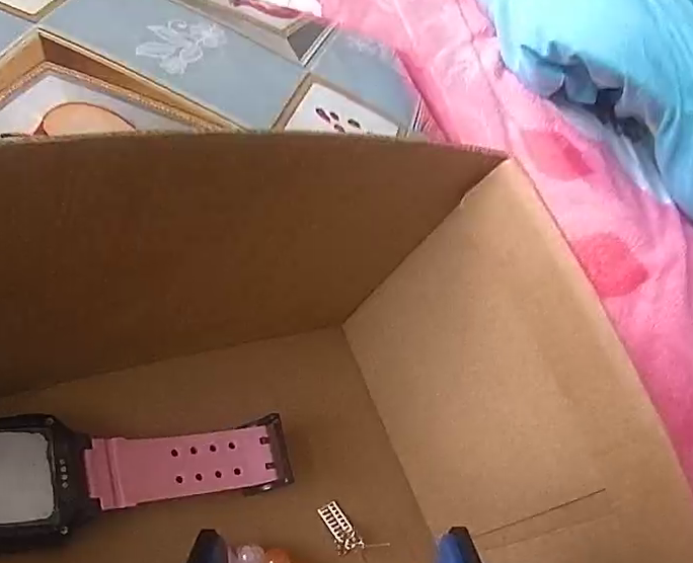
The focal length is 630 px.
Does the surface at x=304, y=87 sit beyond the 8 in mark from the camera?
Yep
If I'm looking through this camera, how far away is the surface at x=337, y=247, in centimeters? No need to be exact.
20 cm
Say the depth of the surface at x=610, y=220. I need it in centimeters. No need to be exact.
37 cm
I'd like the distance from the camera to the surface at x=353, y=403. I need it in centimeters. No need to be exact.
24 cm
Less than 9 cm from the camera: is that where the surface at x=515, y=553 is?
Nope
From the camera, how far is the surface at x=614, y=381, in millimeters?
161 mm
